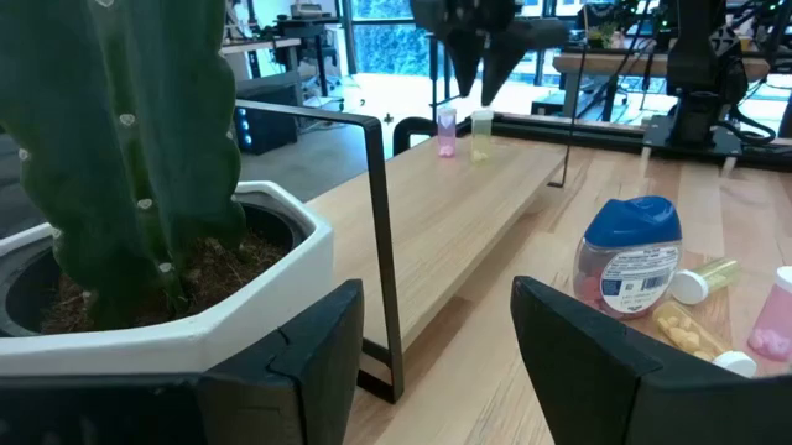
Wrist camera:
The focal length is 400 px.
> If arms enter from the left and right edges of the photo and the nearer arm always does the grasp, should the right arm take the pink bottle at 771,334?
yes
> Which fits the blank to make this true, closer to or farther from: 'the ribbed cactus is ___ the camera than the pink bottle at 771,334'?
closer to
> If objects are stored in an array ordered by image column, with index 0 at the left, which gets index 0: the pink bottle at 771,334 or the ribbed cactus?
the ribbed cactus
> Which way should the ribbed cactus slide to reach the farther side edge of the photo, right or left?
right
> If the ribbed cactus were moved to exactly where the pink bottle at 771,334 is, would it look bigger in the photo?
no
